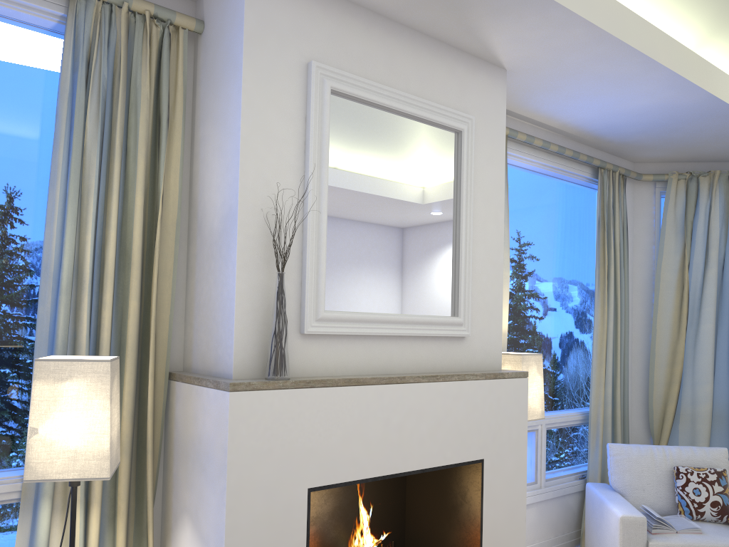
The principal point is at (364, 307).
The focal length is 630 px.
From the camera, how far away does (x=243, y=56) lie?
203 cm

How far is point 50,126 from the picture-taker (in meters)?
2.10

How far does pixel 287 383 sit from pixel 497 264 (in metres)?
1.26

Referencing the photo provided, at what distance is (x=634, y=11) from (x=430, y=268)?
151cm

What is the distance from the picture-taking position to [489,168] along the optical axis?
9.17 feet

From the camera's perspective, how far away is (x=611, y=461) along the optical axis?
3.47 meters

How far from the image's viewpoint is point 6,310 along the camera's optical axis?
6.59 feet

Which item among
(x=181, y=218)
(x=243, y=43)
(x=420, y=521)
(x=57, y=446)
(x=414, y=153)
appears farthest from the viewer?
(x=420, y=521)

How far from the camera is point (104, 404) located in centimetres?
168

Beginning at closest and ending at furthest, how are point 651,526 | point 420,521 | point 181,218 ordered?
point 181,218
point 420,521
point 651,526

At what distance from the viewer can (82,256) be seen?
201 cm

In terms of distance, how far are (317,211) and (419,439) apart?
928 mm

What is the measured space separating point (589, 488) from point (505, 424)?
47.4 inches

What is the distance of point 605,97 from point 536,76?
474mm

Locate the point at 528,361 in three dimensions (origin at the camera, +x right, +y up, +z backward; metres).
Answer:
(0.78, -0.26, -2.99)

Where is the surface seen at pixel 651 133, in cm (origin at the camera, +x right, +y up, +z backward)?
(170, 103, -373)

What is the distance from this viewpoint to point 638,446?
137 inches

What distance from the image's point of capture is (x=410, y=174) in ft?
8.13

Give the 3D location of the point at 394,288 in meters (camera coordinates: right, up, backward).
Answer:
(0.11, 0.07, -2.42)

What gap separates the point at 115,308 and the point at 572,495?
2.96m

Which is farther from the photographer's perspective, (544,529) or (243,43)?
(544,529)

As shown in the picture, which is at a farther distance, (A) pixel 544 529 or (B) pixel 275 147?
(A) pixel 544 529

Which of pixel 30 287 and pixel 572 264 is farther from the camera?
pixel 572 264
